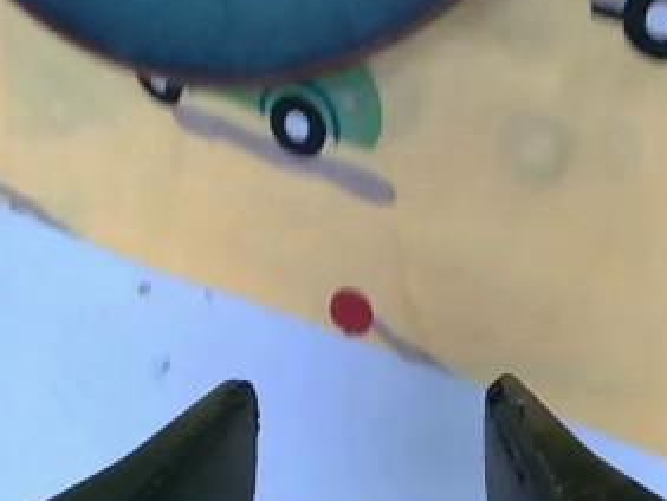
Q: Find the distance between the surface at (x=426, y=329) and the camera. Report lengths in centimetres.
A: About 26.1 centimetres.
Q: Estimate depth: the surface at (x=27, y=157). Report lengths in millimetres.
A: About 309 millimetres.
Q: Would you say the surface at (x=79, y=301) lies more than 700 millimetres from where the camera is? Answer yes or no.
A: No.
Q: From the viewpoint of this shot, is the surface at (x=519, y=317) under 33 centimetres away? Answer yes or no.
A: Yes.
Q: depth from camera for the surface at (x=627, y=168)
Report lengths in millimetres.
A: About 223 millimetres.
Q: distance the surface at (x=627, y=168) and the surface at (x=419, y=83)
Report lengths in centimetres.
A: About 5.7 centimetres.
